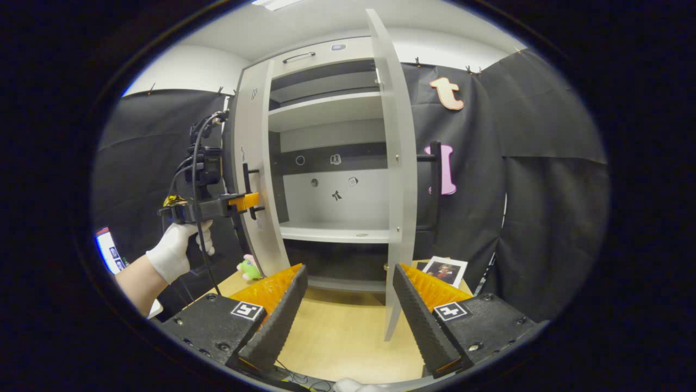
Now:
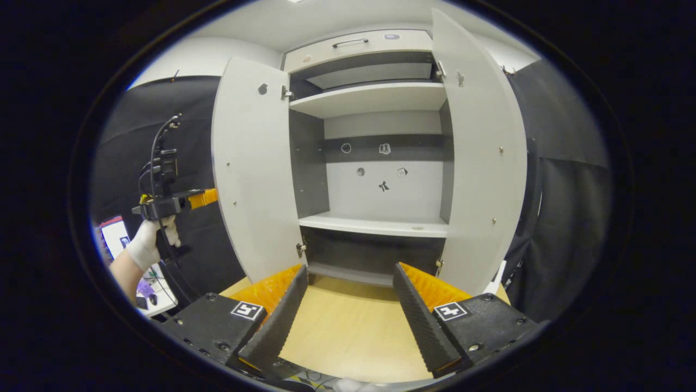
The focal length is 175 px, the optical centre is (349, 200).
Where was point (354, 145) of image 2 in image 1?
[307, 157]
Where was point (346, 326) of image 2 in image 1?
[308, 329]
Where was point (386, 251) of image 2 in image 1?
[337, 258]
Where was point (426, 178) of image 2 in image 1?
[375, 185]
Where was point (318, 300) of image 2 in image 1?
hidden
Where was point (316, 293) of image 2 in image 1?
hidden
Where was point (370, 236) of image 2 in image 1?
[325, 244]
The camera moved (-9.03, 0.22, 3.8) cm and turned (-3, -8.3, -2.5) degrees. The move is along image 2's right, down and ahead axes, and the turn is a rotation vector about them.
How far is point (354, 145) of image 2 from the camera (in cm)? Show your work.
Match in image 1: (307, 157)
Lens distortion: too large to triangulate
Depth by eye ≈ 71.9 cm
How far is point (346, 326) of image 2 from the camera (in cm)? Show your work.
Match in image 1: (308, 329)
Lens distortion: too large to triangulate
Depth by eye ≈ 45.0 cm
